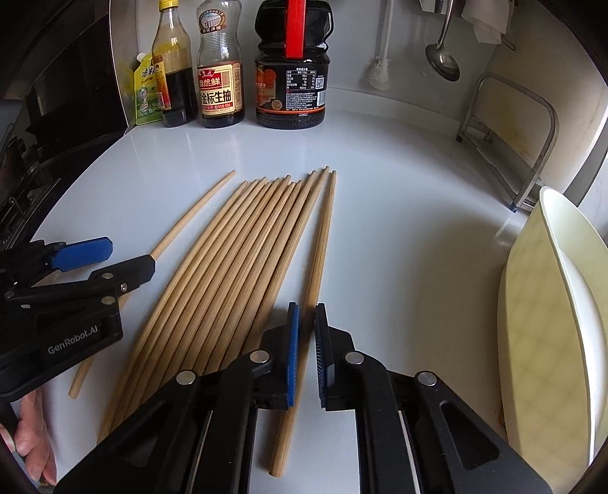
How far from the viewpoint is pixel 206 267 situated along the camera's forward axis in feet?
0.47

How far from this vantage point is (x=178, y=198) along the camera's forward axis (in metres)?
0.19

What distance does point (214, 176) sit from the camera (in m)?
0.21

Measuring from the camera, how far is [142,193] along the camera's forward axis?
0.629 ft

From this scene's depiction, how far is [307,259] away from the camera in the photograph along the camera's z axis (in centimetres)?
15.3

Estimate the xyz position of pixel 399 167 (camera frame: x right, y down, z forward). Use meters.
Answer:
(0.107, -0.105, 0.237)

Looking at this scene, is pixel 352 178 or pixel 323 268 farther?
pixel 352 178

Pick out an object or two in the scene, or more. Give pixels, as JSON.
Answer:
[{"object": "ladle", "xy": [443, 57]}, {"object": "dark stove", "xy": [23, 160]}, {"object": "metal rack", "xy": [513, 144]}]

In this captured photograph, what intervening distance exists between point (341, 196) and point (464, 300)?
5.18 inches

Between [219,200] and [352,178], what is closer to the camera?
[219,200]

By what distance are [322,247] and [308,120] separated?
21.2 centimetres

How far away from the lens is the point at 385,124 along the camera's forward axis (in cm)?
32.6

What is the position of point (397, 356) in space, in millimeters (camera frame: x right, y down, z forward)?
(52, 54, 116)

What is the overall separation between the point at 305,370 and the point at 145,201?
20.5 cm

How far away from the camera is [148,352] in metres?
0.10

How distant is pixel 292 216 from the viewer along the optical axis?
0.568ft

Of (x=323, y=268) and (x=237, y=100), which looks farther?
(x=237, y=100)

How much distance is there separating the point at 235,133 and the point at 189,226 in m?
0.18
